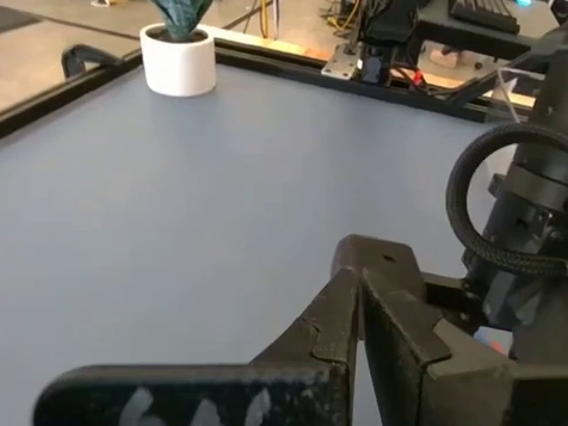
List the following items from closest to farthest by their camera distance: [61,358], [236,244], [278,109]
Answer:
1. [61,358]
2. [236,244]
3. [278,109]

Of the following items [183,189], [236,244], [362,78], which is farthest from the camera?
[362,78]

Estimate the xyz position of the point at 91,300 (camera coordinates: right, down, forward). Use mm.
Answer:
(-142, 65, 301)

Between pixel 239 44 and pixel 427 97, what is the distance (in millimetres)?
346

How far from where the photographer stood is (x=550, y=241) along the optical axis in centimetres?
13.6

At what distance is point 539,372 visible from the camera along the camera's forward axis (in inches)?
1.29

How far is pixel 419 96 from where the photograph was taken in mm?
601

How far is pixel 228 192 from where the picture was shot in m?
0.409

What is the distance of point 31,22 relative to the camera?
3.093 metres

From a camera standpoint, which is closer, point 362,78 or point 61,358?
point 61,358

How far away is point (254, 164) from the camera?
0.453 m

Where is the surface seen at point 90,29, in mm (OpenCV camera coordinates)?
(-1470, -1404, 3112)

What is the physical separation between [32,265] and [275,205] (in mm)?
209

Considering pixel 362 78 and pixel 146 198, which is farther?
pixel 362 78

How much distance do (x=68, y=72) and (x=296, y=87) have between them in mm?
330

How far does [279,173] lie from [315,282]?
0.520ft

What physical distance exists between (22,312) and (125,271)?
71 mm

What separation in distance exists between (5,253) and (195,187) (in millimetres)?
165

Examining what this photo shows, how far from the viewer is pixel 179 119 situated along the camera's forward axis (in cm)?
51.6

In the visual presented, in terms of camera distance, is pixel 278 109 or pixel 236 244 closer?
pixel 236 244

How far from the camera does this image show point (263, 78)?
2.100 feet

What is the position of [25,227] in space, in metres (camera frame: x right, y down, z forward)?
(-0.220, 0.012, 0.354)

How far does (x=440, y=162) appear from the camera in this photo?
489mm
